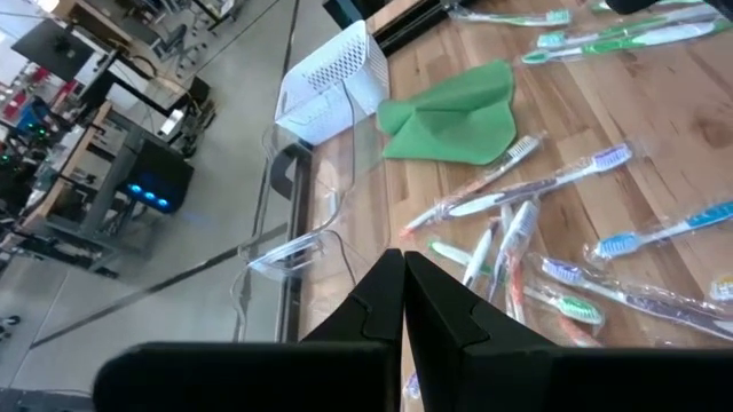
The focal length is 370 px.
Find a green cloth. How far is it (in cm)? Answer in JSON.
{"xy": [451, 125], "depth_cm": 47.8}
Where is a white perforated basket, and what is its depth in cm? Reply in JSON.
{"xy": [314, 113], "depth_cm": 61.5}
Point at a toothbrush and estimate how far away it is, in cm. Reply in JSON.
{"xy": [614, 156], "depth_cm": 34.2}
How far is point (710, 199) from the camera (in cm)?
29.0
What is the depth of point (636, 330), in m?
0.278
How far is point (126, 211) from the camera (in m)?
3.444
